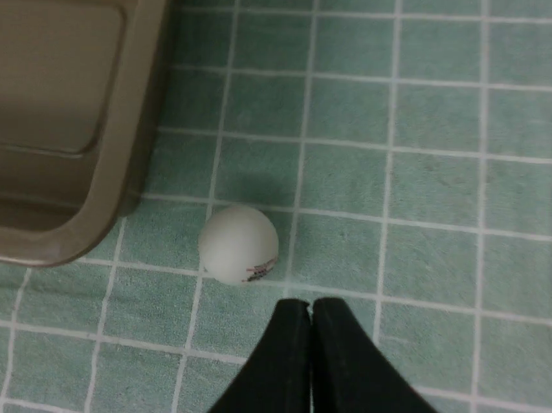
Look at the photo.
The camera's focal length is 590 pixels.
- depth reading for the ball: 28.2 cm
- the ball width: 4.0 cm
